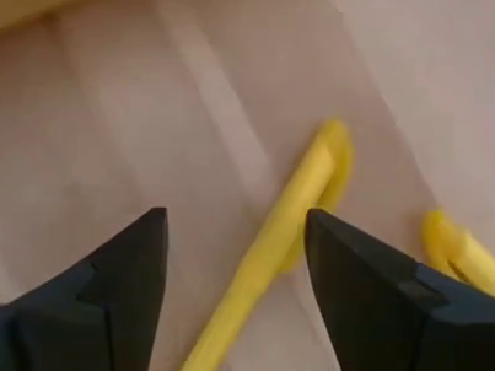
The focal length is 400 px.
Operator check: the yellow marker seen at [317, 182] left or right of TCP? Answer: right
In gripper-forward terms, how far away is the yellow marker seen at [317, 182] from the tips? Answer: around 3.7 centimetres
